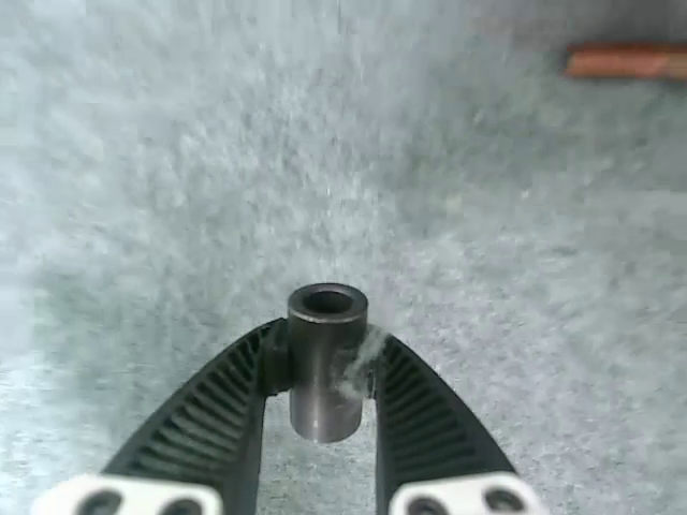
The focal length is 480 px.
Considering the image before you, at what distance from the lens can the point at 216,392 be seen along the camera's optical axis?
99 mm

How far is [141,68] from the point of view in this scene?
0.536ft

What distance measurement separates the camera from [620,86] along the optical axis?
15.5 cm

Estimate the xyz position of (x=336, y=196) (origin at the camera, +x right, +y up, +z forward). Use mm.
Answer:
(-6, 22, 174)

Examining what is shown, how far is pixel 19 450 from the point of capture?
22.8cm

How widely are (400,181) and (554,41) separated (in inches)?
2.53

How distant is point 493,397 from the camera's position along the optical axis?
0.199 m

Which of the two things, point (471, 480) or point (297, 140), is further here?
point (297, 140)

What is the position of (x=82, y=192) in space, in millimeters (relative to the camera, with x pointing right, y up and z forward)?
(-101, 24, 181)

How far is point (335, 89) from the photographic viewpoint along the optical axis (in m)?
0.161

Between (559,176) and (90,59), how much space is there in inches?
6.45

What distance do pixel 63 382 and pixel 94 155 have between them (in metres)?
0.104

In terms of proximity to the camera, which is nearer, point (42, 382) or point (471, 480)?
point (471, 480)

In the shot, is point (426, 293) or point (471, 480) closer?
point (471, 480)

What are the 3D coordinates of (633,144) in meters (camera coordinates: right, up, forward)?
(0.093, 0.038, 0.161)

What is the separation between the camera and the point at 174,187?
0.583 ft

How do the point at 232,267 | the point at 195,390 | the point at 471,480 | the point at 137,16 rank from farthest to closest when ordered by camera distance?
1. the point at 232,267
2. the point at 137,16
3. the point at 195,390
4. the point at 471,480

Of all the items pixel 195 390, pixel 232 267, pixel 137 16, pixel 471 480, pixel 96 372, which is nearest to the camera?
pixel 471 480

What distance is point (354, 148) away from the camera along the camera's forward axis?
168 millimetres

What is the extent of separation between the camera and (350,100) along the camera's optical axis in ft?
0.532

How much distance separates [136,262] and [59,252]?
31 millimetres

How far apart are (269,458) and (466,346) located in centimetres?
10.3

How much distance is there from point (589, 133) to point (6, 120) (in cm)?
20.3
